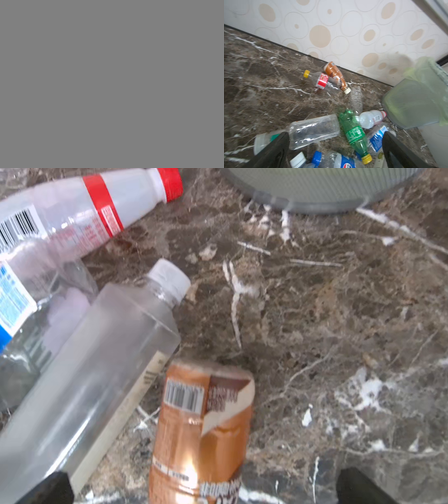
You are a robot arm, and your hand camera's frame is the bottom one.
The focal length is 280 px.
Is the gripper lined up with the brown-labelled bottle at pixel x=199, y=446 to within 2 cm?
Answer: No
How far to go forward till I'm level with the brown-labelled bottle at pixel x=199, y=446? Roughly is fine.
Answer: 5 cm
